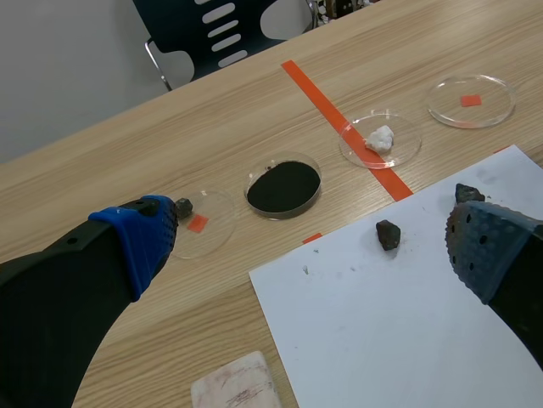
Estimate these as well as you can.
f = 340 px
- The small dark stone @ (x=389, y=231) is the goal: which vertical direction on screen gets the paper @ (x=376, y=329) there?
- Up.
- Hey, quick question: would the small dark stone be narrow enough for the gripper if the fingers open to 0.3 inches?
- Nope.
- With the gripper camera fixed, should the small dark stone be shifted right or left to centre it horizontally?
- Left.
